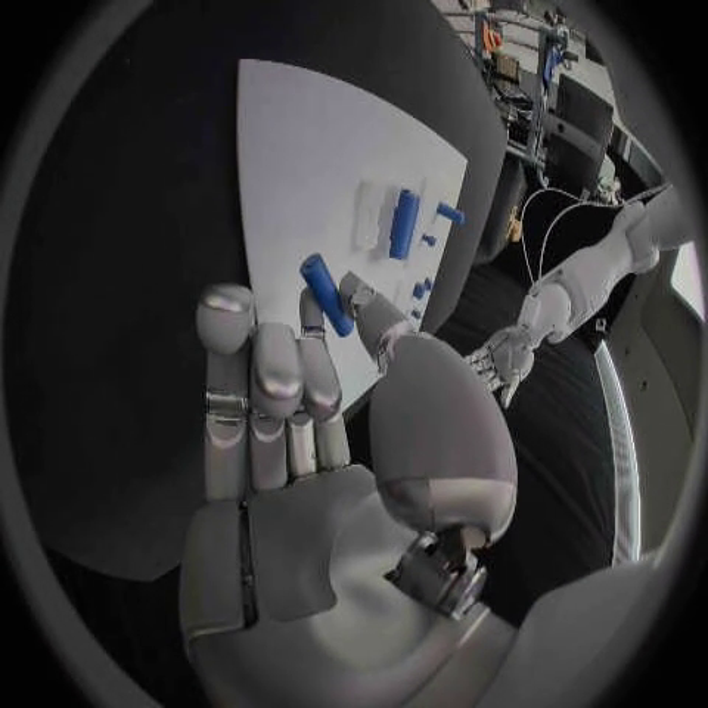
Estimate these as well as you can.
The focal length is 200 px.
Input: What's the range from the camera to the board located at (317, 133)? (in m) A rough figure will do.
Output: Roughly 0.12 meters.
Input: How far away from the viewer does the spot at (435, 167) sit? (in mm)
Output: Estimated at 225 millimeters.
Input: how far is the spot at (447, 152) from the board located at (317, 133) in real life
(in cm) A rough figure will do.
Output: Around 24 centimeters.
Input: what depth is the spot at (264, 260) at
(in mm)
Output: Maybe 144 millimeters.
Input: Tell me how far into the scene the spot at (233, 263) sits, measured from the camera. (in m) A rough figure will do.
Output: About 0.13 meters.
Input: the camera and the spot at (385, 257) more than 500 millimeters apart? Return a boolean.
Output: false
